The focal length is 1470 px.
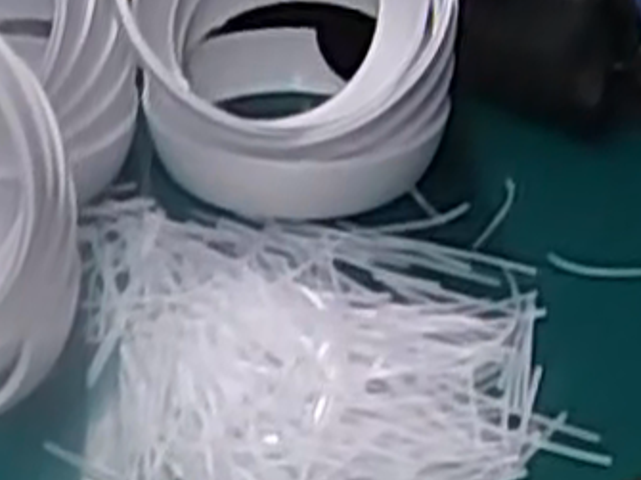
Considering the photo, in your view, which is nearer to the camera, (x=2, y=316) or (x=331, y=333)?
(x=2, y=316)

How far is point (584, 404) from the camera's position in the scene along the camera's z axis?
46.4cm

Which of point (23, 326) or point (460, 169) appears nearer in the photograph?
point (23, 326)

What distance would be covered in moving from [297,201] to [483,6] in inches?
5.31

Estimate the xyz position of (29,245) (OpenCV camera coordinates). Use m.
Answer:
(-0.084, 0.002, 0.420)

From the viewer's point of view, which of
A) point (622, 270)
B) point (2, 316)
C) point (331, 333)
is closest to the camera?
point (2, 316)

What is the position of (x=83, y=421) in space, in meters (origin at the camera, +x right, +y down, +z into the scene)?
(-0.073, 0.056, 0.450)

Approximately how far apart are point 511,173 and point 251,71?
0.402 feet

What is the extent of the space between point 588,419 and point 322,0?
0.774 feet

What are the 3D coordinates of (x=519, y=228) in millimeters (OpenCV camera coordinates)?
(72, -4, 539)

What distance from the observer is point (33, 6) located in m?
0.60

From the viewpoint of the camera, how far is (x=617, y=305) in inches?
20.15

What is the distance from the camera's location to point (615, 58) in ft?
2.08

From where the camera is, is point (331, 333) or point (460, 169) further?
point (460, 169)

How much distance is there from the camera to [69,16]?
19.84 inches

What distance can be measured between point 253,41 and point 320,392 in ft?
0.70

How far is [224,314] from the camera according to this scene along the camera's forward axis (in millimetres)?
487

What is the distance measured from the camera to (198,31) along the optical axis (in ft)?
2.00

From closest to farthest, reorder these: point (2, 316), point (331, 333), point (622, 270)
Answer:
point (2, 316) < point (331, 333) < point (622, 270)

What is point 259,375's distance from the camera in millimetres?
456

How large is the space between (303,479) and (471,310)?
0.348 feet

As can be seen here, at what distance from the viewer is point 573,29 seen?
25.34 inches
